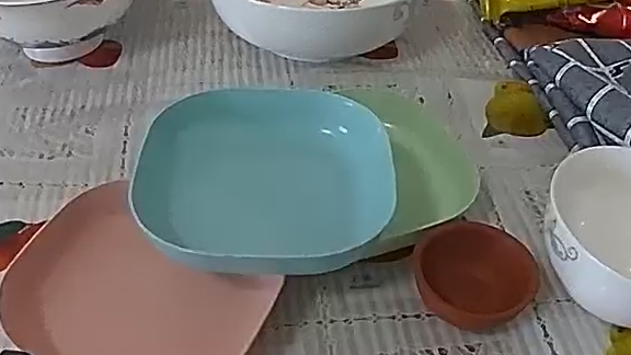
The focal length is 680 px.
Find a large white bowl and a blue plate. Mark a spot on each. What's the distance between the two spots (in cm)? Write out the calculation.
Large white bowl: at (320, 24), depth ≈ 50.5 cm
Blue plate: at (247, 178), depth ≈ 39.2 cm
Offset in the image plane ≈ 12.1 cm
Depth offset = 50.5 - 39.2 = 11.3 cm
Straight-line distance = √(offset in the image plane² + depth offset²) = √(12.1² + 11.3²) = 16.6 cm
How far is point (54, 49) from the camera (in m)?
0.540
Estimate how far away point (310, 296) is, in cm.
37.5
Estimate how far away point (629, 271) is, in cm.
39.0
